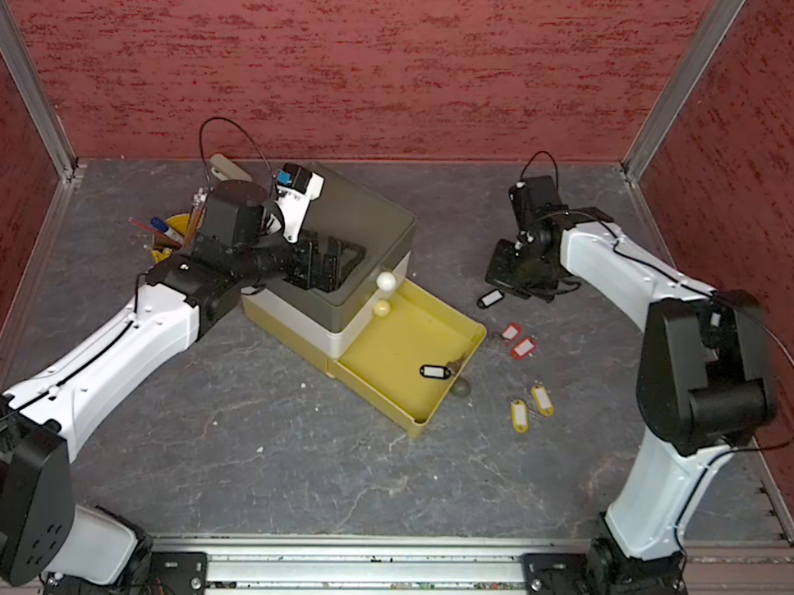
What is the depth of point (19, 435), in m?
0.459
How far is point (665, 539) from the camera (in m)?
0.622
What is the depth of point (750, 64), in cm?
94.3
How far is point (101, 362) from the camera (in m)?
0.497
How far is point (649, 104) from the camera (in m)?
1.164
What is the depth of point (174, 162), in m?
1.228
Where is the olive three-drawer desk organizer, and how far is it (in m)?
(320, 325), 0.828 m
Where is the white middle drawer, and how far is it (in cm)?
(291, 313), 84.7 cm
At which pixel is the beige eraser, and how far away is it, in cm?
(221, 167), 118.4 cm
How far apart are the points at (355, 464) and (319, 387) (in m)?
0.125
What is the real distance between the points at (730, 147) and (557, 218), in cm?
50.3
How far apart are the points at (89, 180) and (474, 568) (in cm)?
96.9
